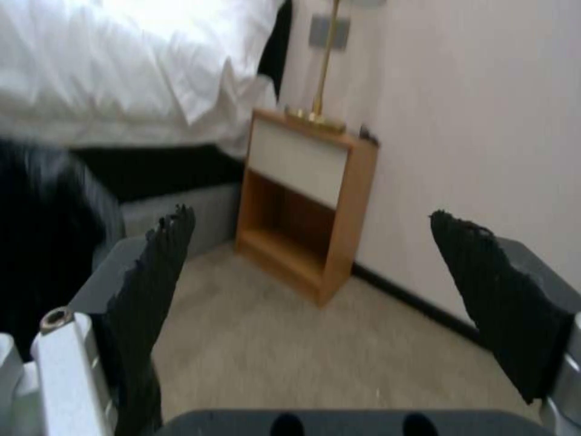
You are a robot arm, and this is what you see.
The spot at pixel x=205, y=257 is how far from the camera? A rough figure will do. About 109 centimeters
Which one is less deep in the scene, the spot at pixel x=178, y=89 or the spot at pixel x=542, y=132? The spot at pixel x=178, y=89
From the camera, how far is the spot at pixel x=523, y=343? A rough figure will do. About 8 centimeters
How long would a straight line from the spot at pixel x=523, y=343 to the spot at pixel x=178, y=89 be? A rough figure will do. About 86 centimeters
Between the spot at pixel x=485, y=384 and the spot at pixel x=269, y=37, which is nearer the lens? The spot at pixel x=485, y=384
Give me the range from the camera to the spot at pixel x=442, y=327. A rough figure will do. About 110 centimeters
